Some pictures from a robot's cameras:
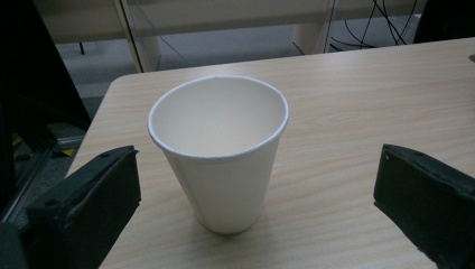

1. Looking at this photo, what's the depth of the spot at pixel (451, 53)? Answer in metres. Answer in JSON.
{"result_m": 0.380}
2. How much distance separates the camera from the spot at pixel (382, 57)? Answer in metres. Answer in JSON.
{"result_m": 0.379}
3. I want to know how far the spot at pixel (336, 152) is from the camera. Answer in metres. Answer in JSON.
{"result_m": 0.227}
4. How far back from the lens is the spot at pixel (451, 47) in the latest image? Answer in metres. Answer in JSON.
{"result_m": 0.397}
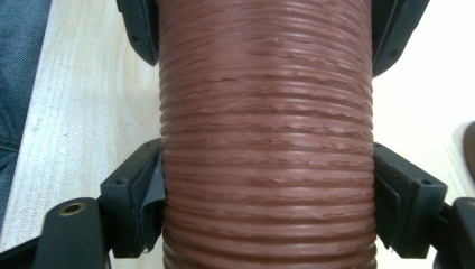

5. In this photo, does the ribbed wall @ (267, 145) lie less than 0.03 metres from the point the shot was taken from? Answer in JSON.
{"result": false}
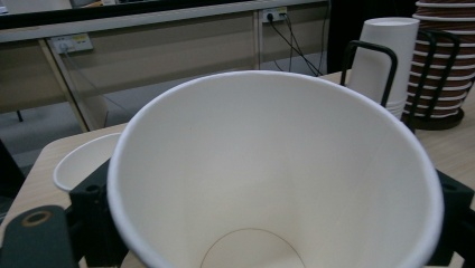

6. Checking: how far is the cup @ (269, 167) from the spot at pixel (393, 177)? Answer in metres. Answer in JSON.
{"result_m": 0.069}
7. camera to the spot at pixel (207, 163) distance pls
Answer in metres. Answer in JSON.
{"result_m": 0.123}
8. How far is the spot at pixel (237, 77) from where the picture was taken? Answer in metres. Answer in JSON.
{"result_m": 0.108}
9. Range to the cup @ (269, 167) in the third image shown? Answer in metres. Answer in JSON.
{"result_m": 0.138}
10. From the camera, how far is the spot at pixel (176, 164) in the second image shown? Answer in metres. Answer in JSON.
{"result_m": 0.066}
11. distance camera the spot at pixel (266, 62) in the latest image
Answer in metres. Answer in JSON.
{"result_m": 1.742}
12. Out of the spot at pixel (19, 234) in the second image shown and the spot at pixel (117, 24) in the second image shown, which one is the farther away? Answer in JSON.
{"result": "spot at pixel (117, 24) in the second image shown"}
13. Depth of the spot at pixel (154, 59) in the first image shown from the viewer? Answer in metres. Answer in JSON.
{"result_m": 1.794}
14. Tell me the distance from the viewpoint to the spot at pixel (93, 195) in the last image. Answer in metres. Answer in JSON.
{"result_m": 0.063}
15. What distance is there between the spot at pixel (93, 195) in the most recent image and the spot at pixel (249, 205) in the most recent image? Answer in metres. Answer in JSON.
{"result_m": 0.105}
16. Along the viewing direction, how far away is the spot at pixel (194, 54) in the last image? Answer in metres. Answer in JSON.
{"result_m": 1.554}
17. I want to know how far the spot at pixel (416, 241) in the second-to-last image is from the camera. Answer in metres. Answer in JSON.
{"result_m": 0.065}
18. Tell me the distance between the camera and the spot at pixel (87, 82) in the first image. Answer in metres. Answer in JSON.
{"result_m": 1.685}
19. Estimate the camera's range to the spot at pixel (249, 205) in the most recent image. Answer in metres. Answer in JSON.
{"result_m": 0.153}
